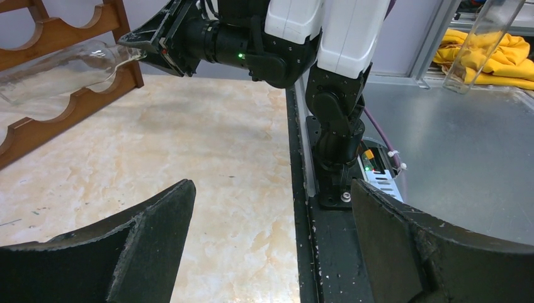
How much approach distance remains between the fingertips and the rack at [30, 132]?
Along the gripper's pointing direction, the rack at [30, 132] lies ahead of the fingertips by 186 millimeters.
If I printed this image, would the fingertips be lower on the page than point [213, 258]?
No.
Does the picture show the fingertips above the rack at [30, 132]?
No.
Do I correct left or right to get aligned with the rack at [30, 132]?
The rack at [30, 132] is positioned to the gripper's left.
